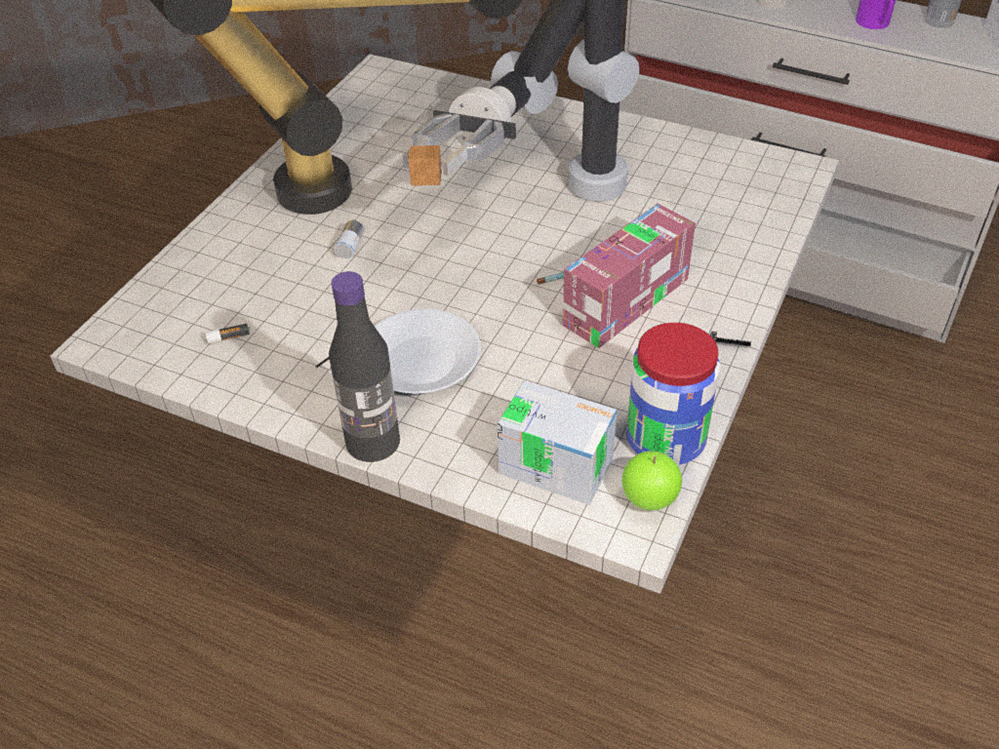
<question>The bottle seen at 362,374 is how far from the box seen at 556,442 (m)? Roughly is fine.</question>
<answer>~0.2 metres</answer>
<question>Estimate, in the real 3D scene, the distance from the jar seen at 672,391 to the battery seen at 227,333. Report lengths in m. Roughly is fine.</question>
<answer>~0.6 metres</answer>
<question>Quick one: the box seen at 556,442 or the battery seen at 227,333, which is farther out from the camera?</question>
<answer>the battery</answer>
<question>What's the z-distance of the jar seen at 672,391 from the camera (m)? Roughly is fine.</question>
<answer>~1.1 metres</answer>
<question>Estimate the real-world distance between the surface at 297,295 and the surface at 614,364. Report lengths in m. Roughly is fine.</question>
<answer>~0.4 metres</answer>
